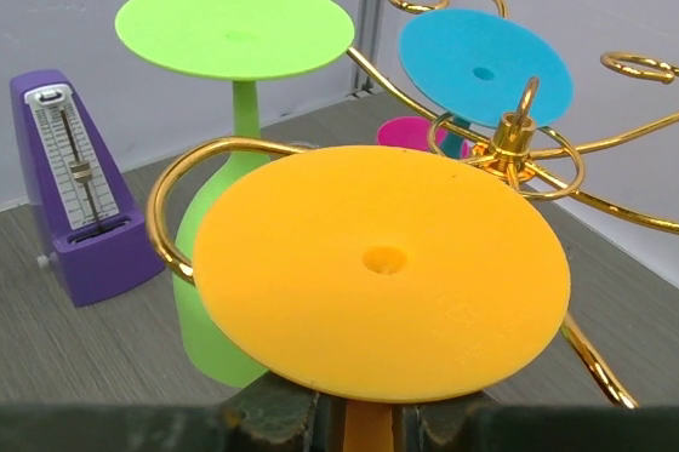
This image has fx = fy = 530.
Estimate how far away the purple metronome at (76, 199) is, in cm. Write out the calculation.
Real span ≈ 20.8 cm
Edge pixels: (24, 74), (116, 294)
Span in the image = √((116 − 24)² + (294 − 74)²) = 238 px
Depth = focal length × real span ÷ span in the image = 530 × 20.8 ÷ 238 = 46.3 cm
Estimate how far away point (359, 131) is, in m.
0.777
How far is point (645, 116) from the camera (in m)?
0.600
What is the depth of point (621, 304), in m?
0.595
